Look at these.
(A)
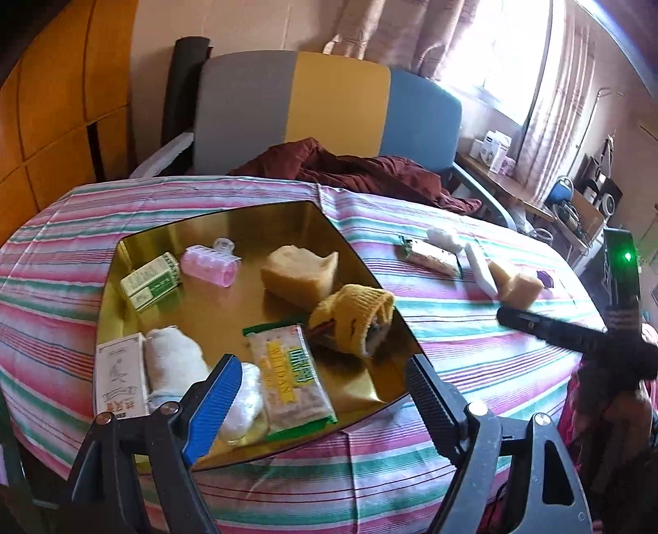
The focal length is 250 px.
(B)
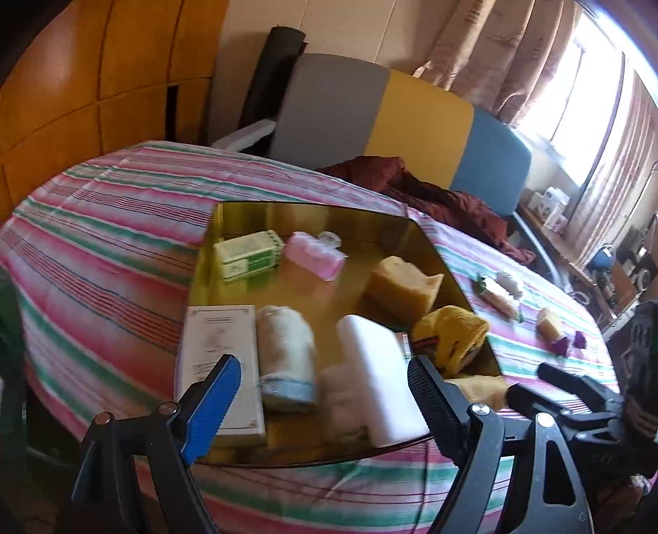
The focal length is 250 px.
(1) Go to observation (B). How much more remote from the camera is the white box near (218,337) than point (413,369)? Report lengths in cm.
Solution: That's about 5.3 centimetres.
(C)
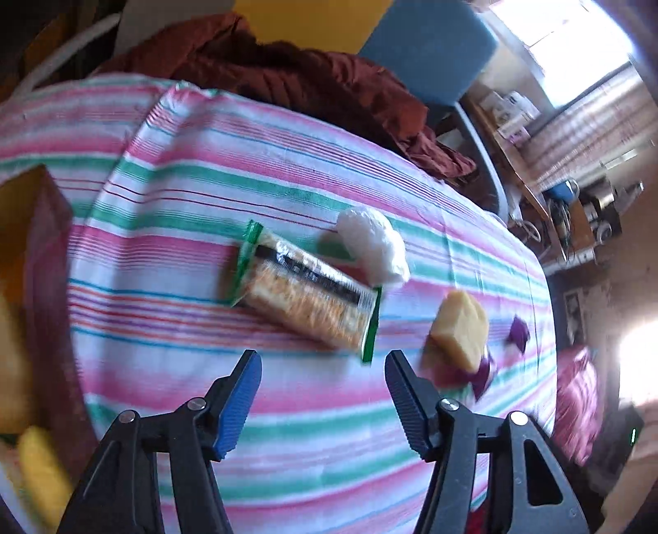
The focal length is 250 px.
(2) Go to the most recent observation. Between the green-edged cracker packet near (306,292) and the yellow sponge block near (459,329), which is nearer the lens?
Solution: That's the green-edged cracker packet.
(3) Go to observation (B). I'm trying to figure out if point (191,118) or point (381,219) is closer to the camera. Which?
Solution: Point (381,219) is the nearer one.
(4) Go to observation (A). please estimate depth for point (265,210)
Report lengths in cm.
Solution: That's 32.0 centimetres.
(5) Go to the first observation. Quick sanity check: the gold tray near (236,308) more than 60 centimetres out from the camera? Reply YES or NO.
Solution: NO
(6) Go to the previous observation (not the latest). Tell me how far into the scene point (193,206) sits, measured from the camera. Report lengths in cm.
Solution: Its depth is about 34.1 centimetres.
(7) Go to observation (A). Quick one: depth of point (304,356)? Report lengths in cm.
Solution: I'd estimate 20.8 centimetres.
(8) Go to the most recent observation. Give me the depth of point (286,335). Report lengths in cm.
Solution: Close to 16.5 centimetres.
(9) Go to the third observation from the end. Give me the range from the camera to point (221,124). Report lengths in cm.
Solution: 77.3 centimetres.
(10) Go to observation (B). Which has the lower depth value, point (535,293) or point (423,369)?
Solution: point (423,369)
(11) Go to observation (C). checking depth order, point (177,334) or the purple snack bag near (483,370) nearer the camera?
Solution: Point (177,334), it seems.
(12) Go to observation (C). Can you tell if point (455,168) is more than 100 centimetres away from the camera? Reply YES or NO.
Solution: NO
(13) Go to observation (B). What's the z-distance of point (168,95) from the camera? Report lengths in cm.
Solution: Estimated at 68.3 centimetres.
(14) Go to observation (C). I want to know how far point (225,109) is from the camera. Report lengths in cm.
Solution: Close to 19.1 centimetres.
